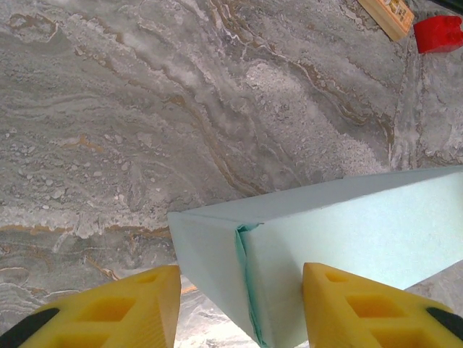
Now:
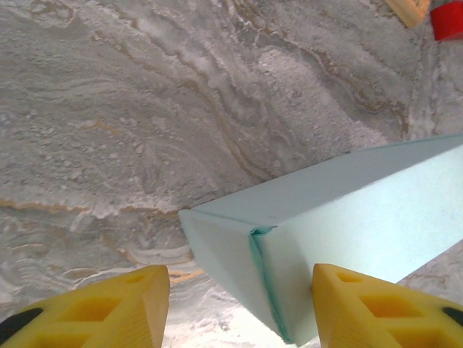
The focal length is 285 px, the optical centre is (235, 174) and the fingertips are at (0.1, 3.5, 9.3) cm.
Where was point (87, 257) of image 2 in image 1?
[70, 278]
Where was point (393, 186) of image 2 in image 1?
[380, 203]
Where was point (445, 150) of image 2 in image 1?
[432, 177]
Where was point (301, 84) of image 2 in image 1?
[288, 97]
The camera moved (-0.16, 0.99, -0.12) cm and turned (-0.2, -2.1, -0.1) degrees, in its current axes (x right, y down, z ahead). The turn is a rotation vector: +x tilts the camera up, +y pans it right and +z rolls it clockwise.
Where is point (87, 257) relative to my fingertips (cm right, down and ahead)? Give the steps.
In image 1: (70, 278)
Lens distortion: small
Without the rotation = (70, 278) rotated by (0.2, 2.1, 0.1) degrees = (84, 275)
Disparity in y = 275 - 257 = 18 px
Pixels from centre = 275 - 174 = 101 px
Depth = (focal length * move down - pixels from centre * move ahead) / disparity = (285 * 0.99 - 101 * (-0.12)) / 18 = (282.15 - (-12.12)) / 18 = 294.27 / 18 = 16.3 cm
Right of the camera = (x - centre x) * depth / focal length = (87 - 235) * 16.3 / 285 = -8.5 cm
Down from the camera = (y - centre y) * depth / focal length = (257 - 174) * 16.3 / 285 = 4.7 cm
Offset = (right, down, depth) - fingertips = (-8.5, 4.7, 16.3) - (0.1, 3.5, 9.3) = (-8.6, 1.2, 7.0) cm
Would closing now pinch that exact spot? no
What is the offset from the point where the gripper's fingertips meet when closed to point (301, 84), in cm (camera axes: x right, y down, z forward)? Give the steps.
In image 1: (288, 97)
Lens distortion: small, but the parallax is too slight for a reliable depth
Depth ~ 22.7 cm
Right of the camera = (x - centre x) * depth / focal length = (301 - 235) * 22.7 / 285 = 5.3 cm
Down from the camera = (y - centre y) * depth / focal length = (84 - 174) * 22.7 / 285 = -7.2 cm
Offset = (right, down, depth) - fingertips = (5.3, -7.2, 22.7) - (0.1, 3.5, 9.3) = (5.2, -10.7, 13.4) cm
Would closing now pinch that exact spot? no
